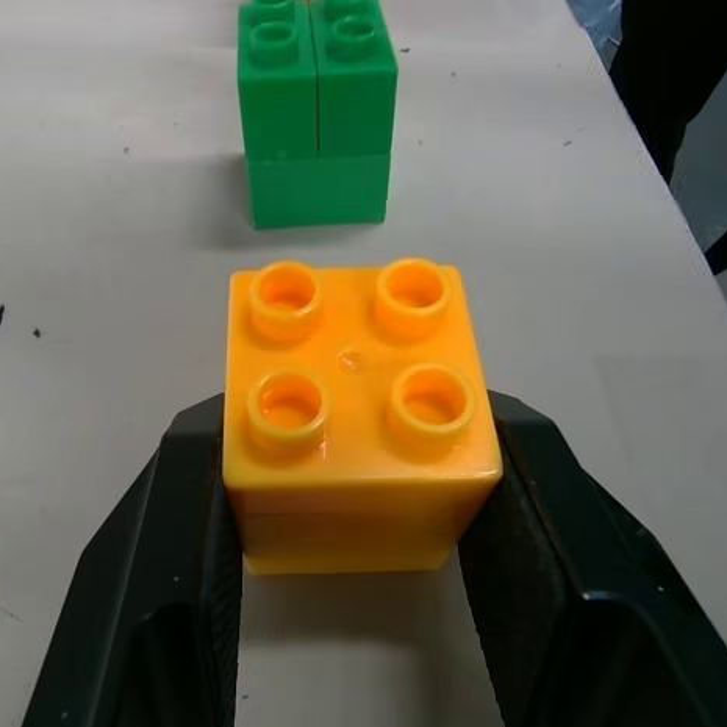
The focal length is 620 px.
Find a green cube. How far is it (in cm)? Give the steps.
Location: (277, 71)
Edges: (238, 80), (316, 80)
Size in the image = 316 − 238 = 78 px
Real size ≈ 1.5 cm
Depth = focal length × real size ÷ size in the image = 620 × 1.5 ÷ 78 = 11.9 cm
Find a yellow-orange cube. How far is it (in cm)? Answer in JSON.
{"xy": [365, 457], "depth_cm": 7.3}
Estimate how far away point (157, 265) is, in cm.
14.1
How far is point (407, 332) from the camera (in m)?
0.08
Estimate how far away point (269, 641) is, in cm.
8.8
